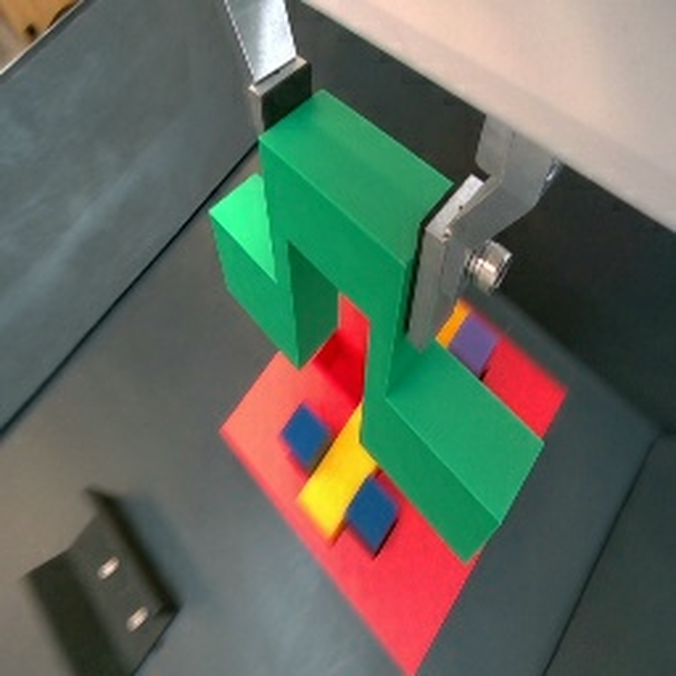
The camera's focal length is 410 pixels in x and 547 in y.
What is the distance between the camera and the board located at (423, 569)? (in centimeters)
34.3cm.

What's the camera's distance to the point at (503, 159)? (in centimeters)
9.4cm.

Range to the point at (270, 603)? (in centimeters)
39.5cm.

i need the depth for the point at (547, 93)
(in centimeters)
6.5cm.

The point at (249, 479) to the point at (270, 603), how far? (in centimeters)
9.3cm.

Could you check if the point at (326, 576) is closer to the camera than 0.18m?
No.

